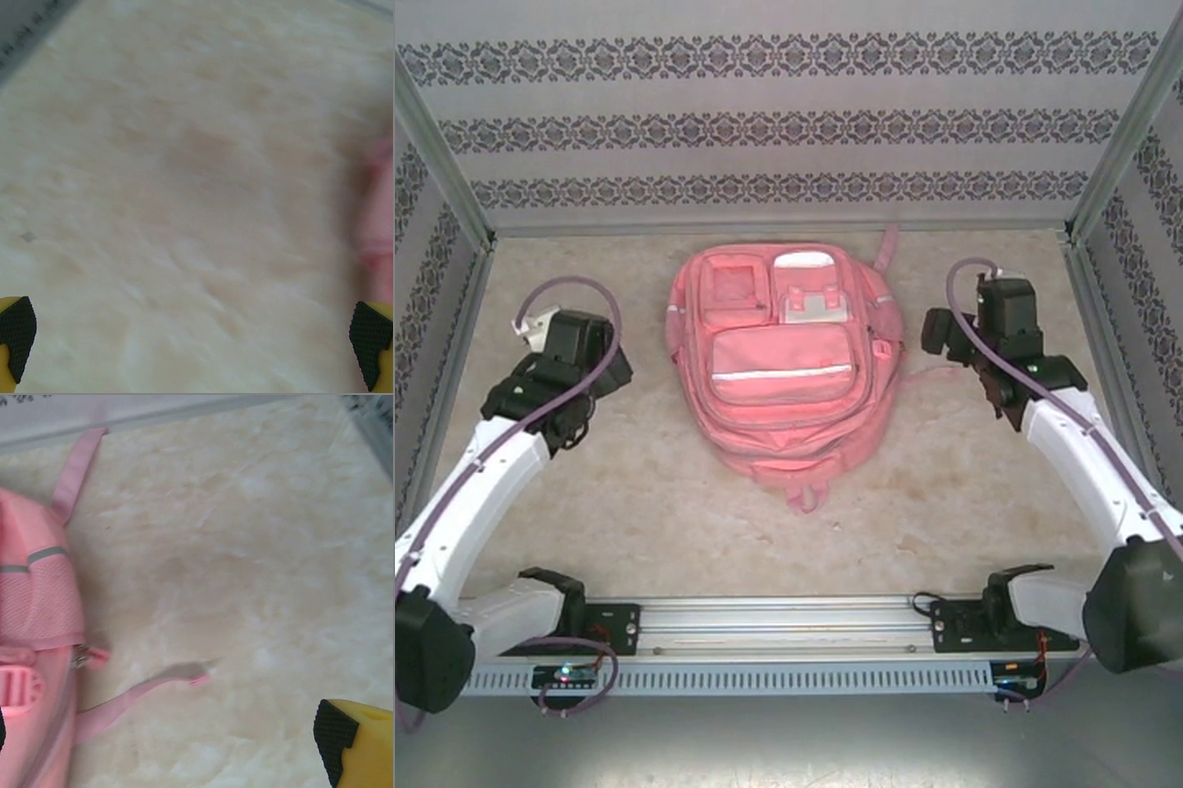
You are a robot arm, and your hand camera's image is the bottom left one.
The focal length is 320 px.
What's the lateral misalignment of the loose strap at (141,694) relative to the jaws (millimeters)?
left by 14

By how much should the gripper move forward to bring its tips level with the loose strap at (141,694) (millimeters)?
146

